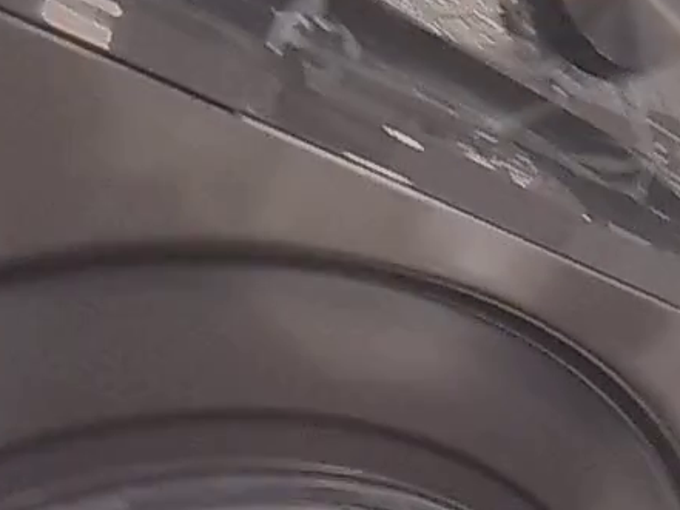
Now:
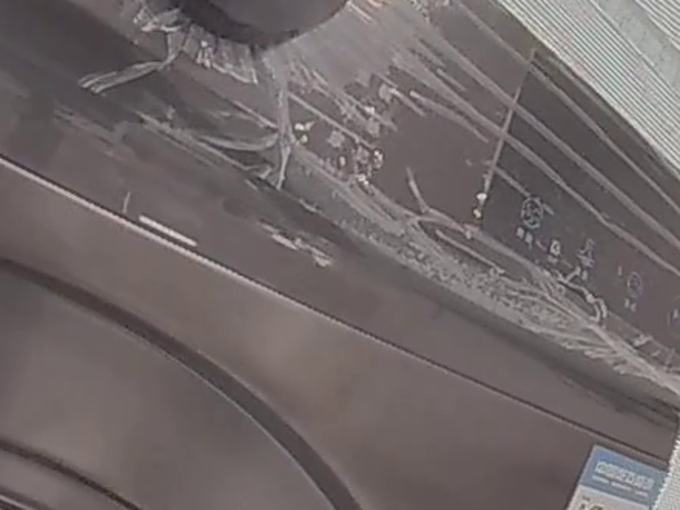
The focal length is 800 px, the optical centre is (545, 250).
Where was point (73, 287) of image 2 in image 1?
[476, 300]
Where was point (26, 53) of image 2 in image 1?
[440, 103]
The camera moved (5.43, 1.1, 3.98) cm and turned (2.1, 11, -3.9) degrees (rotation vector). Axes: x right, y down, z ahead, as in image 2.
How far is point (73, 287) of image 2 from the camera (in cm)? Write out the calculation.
Match in image 1: (476, 300)
Lens distortion: too large to triangulate
Depth ≈ 18.5 cm
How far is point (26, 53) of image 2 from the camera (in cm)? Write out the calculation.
Match in image 1: (440, 103)
Lens distortion: too large to triangulate
Depth ≈ 16.1 cm
